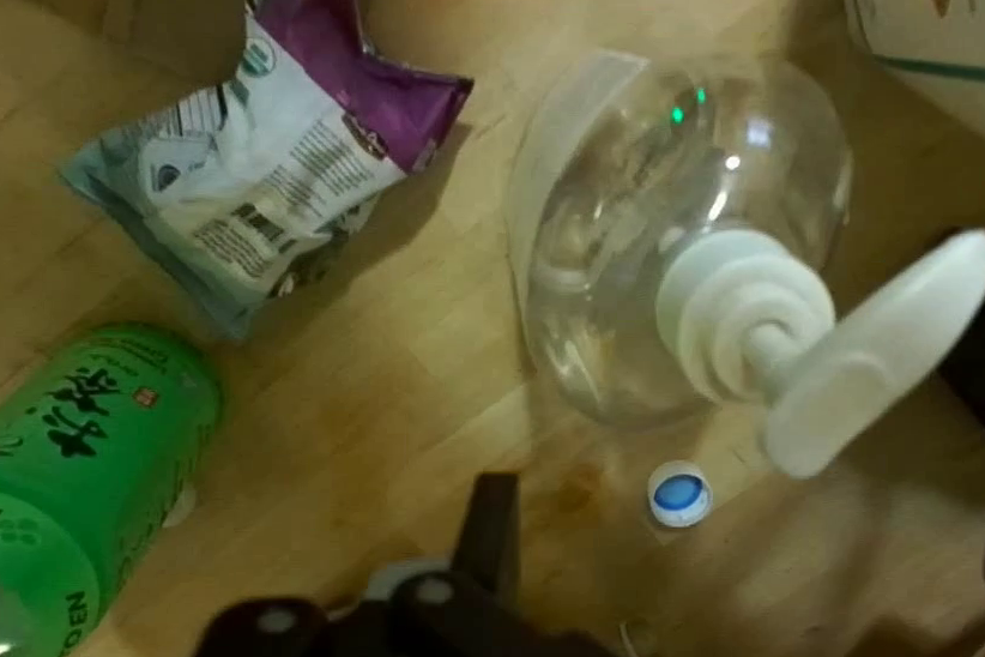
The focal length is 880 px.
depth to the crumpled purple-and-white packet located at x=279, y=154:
29.2 cm
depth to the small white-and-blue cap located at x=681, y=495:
43.7 cm
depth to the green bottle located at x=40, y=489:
25.1 cm
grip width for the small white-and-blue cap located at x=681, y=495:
3.2 cm
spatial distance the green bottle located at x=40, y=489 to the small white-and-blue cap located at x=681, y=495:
27.6 cm
